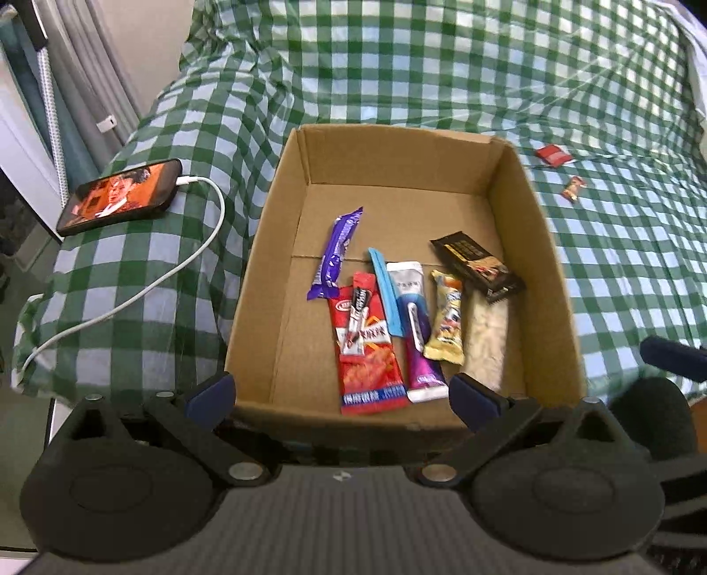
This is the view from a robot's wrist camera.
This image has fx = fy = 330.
Operator: Let me check the distance from the cardboard box located at <283, 247> to the purple bar located at <336, 254>. A rough figure will do. Reply in plain English.
Robot: I'd say 6 cm.
Operator: Find the distance between the cardboard box located at <283, 247> and the camera. A rough figure will do. Reply in plain English.
Robot: The camera is 36 cm from the cardboard box located at <283, 247>.
Operator: How much distance separates the camera from the yellow packet located at <446, 323>? A rough figure will do. Reply in plain English.
Robot: About 31 cm from the camera.
Operator: What's the depth to the purple bar located at <336, 254>? A rough figure will do. Reply in plain English.
Robot: It's 36 cm away.
Operator: 47 cm: is point <204, 335> farther than that from the camera? True or false?
Robot: false
Operator: Now find how far the red coffee stick located at <359, 318> is from the phone located at <119, 197>. A rough figure will do. Reply in plain English.
Robot: Straight line: 29 cm.
Operator: How far from the camera would you say the red coffee stick located at <359, 318> is? A rough figure will do. Reply in plain English.
Robot: Roughly 33 cm.
